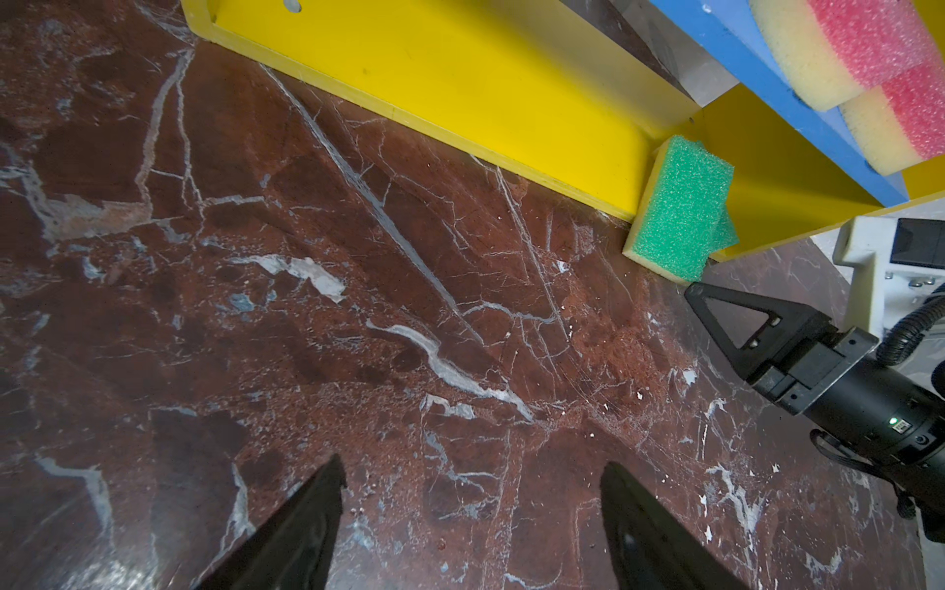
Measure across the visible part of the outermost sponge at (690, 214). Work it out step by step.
Actual span: about 12.0 cm
Opposite edges: (668, 278), (712, 154)
Span in the image = sqrt((712 - 668)^2 + (278 - 154)^2) = 132 px
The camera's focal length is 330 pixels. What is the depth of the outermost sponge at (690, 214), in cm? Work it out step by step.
Depth = focal length * actual span / span in the image = 330 * 12.0 / 132 = 30.0 cm
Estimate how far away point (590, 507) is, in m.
0.235
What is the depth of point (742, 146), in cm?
38.4
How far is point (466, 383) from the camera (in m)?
0.212
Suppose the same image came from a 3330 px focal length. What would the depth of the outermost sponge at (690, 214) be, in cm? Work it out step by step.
Depth = focal length * actual span / span in the image = 3330 * 12.0 / 132 = 302.7 cm
